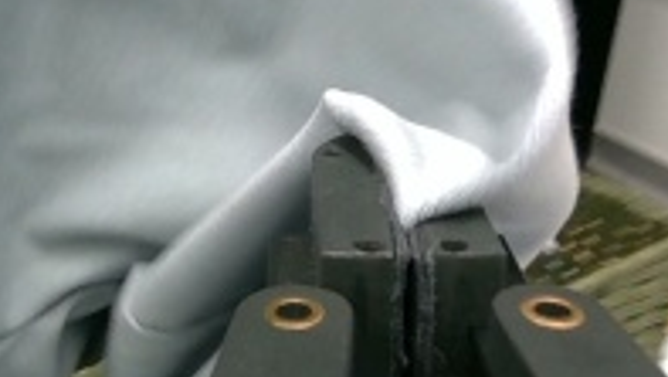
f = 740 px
Query: please estimate depth for point <473, 365>
I need it in cm.
Result: 8.3
Query: I want the one farther from the camera, point <398, 351> or point <167, 45>.
Result: point <167, 45>
Query: Point <588, 100> or point <144, 178>: which one is nearer the camera?
Result: point <144, 178>
Query: Do you think point <652, 178> or point <232, 337> is closer to the camera?
Result: point <232, 337>
Query: Checking: how far is point <398, 351> from point <473, 365> (cm)?
Result: 0.8
Query: Could you work out the distance between point <232, 337> and point <652, 178> (cm)?
Result: 179.1
